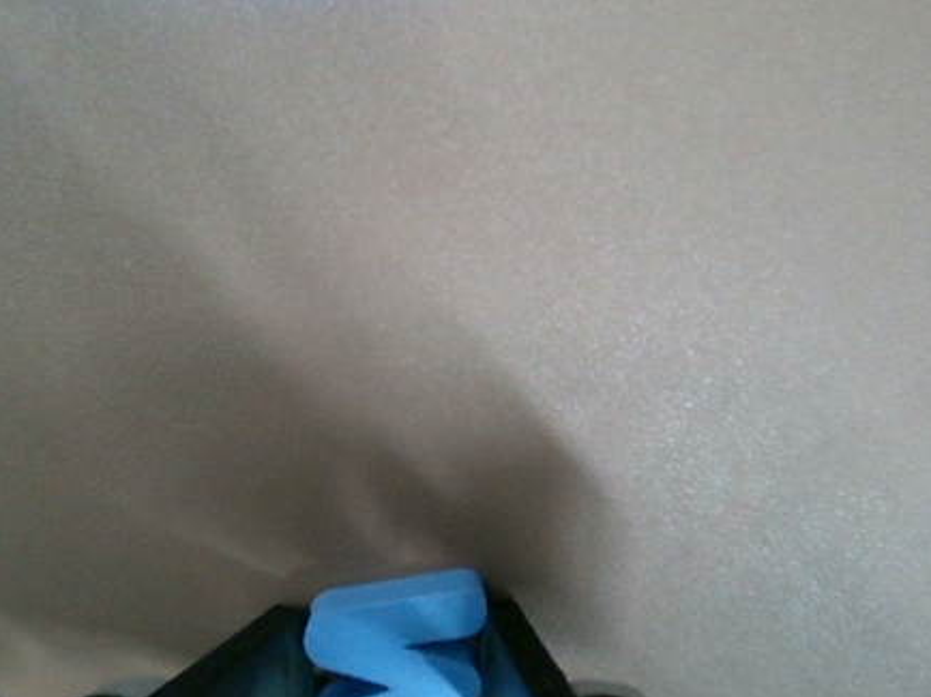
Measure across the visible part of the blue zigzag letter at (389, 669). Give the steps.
Physical size: about 2.6 cm
Edges: (320, 665), (476, 676)
Apparent size = sqrt((476 - 320)^2 + (676 - 665)^2) = 156 px
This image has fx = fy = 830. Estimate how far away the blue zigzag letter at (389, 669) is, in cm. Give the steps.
Distance from the camera = focal length * physical size / apparent size = 830 * 2.6 / 156 = 13.8 cm
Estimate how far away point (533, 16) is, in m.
0.126
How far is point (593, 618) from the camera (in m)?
0.151
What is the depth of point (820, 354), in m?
0.142
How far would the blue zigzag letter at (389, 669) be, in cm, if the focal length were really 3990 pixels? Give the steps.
Distance from the camera = focal length * physical size / apparent size = 3990 * 2.6 / 156 = 66.5 cm
